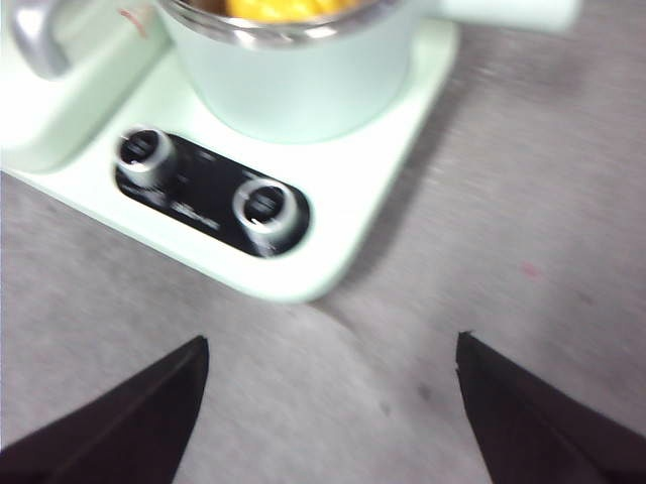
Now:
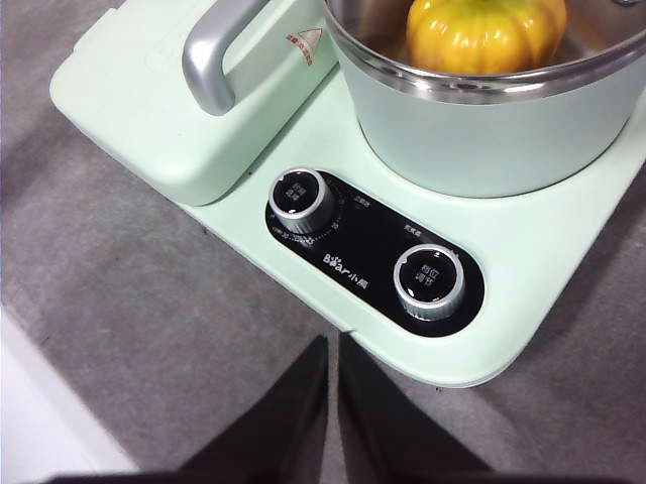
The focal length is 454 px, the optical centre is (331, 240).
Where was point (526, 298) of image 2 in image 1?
[347, 219]
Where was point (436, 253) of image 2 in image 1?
[270, 187]
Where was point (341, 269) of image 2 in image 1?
[193, 215]
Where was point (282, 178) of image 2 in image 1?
[125, 137]
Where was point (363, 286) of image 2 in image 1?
[214, 227]
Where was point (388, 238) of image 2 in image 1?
[230, 183]
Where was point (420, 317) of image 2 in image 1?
[264, 242]
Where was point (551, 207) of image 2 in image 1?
[361, 147]
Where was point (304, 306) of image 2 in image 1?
[164, 265]
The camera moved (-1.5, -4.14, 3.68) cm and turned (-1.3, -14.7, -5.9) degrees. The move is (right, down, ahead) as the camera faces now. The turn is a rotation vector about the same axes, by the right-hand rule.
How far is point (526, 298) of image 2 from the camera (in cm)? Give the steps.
Match in image 1: (347, 219)
Lens distortion: small
With the camera's turn undone = (347, 219) rotated by (1.3, 14.7, 5.9) degrees = (470, 216)
Disparity in y = 216 - 298 = -82 px
Pixels from centre = 216 - 240 = -24 px
Depth = (focal length * move down - pixels from centre * move ahead) / disparity = (454 * (-4.14) - (-24) * 3.68) / (-82) = (-1879.56 - (-88.32)) / (-82) = -1791.24 / (-82) = 21.8 cm
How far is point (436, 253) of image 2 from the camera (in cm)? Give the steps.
Match in image 1: (270, 187)
Lens distortion: small
With the camera's turn undone = (270, 187) rotated by (1.3, 14.7, 5.9) degrees = (393, 176)
Disparity in y = 176 - 253 = -77 px
Pixels from centre = 176 - 240 = -64 px
Depth = (focal length * move down - pixels from centre * move ahead) / disparity = (454 * (-4.14) - (-64) * 3.68) / (-77) = (-1879.56 - (-235.52)) / (-77) = -1644.04 / (-77) = 21.4 cm
